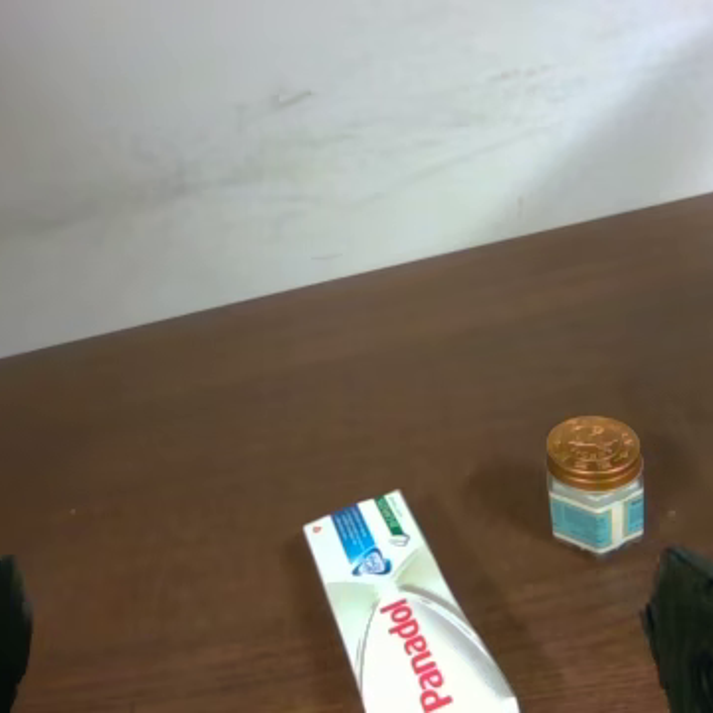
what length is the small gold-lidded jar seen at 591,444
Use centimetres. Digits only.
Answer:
6.0
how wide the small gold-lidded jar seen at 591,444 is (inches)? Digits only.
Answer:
1.5
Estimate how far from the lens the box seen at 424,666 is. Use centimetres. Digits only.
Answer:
23.4
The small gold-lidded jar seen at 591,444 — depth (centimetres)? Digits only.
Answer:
27.7
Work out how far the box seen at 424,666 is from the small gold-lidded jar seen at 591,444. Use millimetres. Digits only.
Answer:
116
